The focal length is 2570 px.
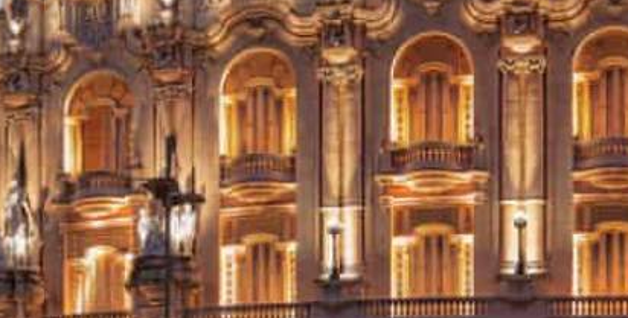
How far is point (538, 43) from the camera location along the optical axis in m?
78.0

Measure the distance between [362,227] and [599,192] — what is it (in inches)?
296

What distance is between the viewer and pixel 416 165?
3121 inches

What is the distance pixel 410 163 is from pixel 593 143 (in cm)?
570

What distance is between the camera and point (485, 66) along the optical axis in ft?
260

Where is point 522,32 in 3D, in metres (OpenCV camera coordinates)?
(6.35, -3.86, 78.26)

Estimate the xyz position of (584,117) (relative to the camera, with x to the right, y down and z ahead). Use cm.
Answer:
(836, -127, 7912)

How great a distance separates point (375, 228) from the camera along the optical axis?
262 ft

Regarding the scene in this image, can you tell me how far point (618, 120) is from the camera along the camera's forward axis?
258 feet

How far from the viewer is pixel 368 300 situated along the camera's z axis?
3069 inches

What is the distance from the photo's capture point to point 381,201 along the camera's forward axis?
79998mm

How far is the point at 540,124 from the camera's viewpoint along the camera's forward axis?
257 feet

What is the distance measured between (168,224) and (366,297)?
27.0 ft

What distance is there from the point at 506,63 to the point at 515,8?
170 centimetres

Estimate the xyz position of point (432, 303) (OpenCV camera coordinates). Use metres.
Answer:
(3.53, 4.33, 76.89)

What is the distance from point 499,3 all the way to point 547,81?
2816 mm

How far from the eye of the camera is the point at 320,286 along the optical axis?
262 ft

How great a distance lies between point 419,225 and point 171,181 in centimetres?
1183
